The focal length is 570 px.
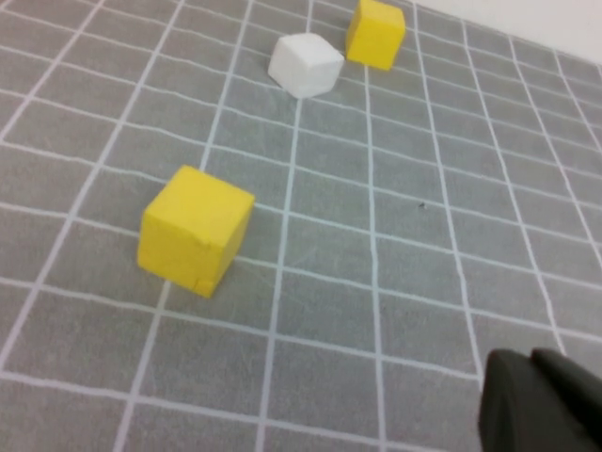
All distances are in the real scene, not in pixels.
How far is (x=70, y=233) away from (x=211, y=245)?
68mm

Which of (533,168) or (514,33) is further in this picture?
(514,33)

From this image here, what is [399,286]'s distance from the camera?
0.277 metres

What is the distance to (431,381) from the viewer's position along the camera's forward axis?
243 mm

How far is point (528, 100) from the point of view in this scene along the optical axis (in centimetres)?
46.2

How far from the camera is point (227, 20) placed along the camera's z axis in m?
0.410

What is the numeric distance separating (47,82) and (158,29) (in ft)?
0.315

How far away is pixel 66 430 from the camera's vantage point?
189 millimetres

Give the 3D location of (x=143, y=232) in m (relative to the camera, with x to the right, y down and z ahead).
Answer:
(-0.061, -0.003, 0.226)

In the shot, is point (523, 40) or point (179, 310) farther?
point (523, 40)

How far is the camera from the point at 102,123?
0.297 m

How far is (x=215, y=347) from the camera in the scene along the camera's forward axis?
0.226 meters

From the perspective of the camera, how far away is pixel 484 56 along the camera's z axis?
49.6 centimetres

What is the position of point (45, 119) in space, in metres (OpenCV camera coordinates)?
(-0.126, -0.060, 0.287)

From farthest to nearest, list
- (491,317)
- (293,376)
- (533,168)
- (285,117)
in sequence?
(533,168) > (285,117) > (491,317) > (293,376)

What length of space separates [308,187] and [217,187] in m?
0.081

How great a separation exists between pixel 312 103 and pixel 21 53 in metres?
0.171

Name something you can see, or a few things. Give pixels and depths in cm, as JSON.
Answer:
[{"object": "yellow cube", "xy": [194, 230], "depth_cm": 21.9}]
